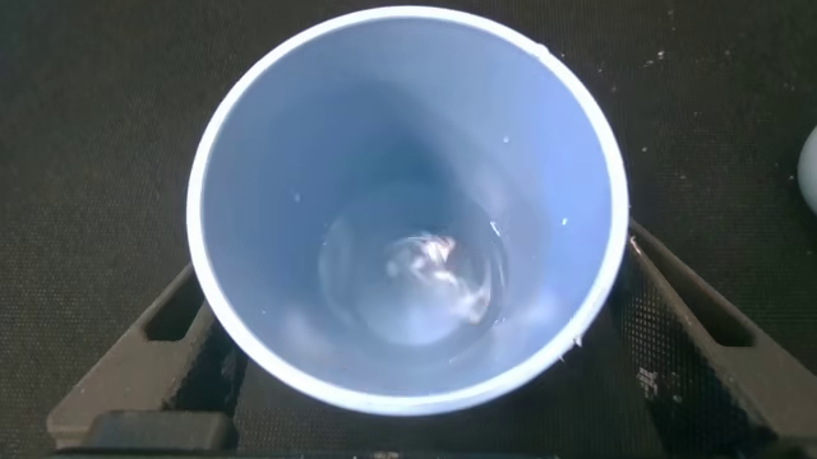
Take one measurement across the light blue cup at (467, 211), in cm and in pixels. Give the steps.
Physical size ≈ 8.9 cm
Endpoints: (188, 211), (627, 211)
Size in pixels = 627 - 188 = 439 px
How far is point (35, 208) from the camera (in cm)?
18.9
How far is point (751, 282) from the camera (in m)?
0.164
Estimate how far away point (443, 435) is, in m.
0.152
